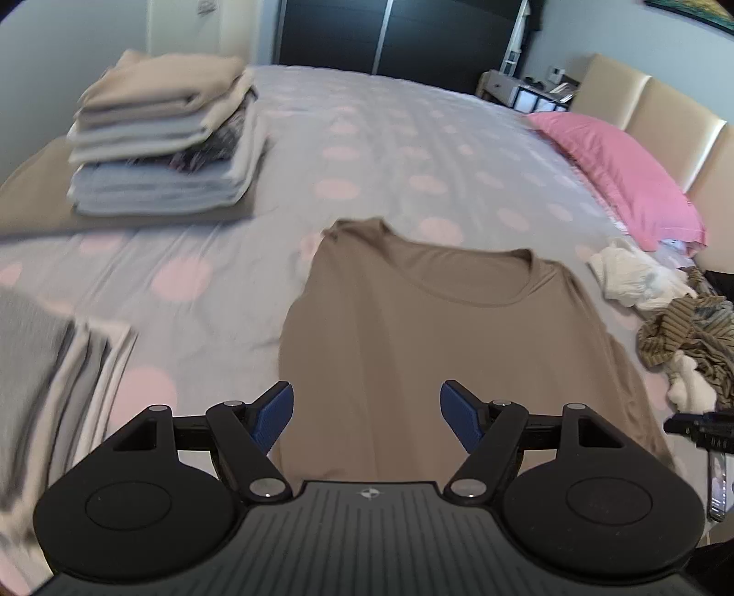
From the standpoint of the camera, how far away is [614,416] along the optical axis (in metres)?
0.33

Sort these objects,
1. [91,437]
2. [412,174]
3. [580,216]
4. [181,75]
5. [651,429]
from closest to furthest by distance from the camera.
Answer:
[91,437] < [181,75] < [651,429] < [412,174] < [580,216]

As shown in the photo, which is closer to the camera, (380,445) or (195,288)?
(380,445)

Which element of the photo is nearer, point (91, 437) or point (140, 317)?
point (91, 437)

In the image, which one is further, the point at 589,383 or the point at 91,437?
the point at 589,383

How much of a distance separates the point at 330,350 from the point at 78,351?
0.24 metres

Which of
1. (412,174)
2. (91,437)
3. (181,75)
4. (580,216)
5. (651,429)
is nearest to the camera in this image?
(91,437)

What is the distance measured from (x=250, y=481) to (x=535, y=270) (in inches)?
19.69

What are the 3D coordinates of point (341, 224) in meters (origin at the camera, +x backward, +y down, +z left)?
(-0.429, -0.109, 0.038)

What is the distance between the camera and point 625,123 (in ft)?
3.41

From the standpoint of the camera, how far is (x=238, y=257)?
1.247 ft

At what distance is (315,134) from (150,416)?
70.6 centimetres

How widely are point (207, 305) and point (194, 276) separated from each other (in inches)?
1.87

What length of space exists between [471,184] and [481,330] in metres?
0.39

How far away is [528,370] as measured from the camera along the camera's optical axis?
354 mm

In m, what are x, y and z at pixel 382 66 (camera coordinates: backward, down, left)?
(-1.876, -1.625, -0.074)

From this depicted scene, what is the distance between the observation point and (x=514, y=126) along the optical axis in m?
1.11

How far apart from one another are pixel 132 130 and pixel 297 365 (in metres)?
0.32

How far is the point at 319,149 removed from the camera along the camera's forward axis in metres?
0.61

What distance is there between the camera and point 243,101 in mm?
444

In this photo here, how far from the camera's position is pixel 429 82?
6.438ft

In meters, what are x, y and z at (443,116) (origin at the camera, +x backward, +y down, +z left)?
(-0.953, -0.614, -0.230)

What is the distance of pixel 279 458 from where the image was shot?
244 millimetres
